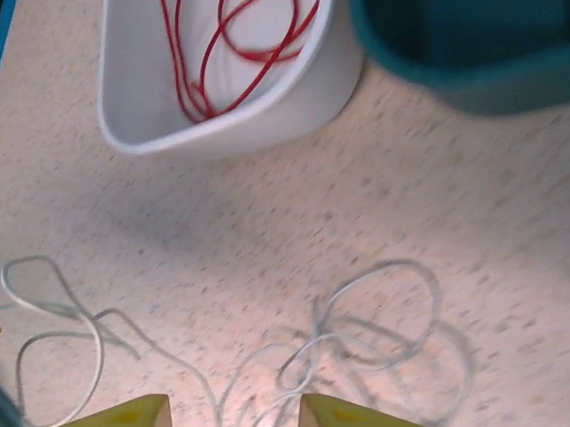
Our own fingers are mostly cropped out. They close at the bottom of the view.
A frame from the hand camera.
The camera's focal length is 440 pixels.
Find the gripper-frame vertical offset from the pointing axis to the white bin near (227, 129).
Up 3 centimetres.
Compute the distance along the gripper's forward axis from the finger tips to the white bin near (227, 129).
15 centimetres.
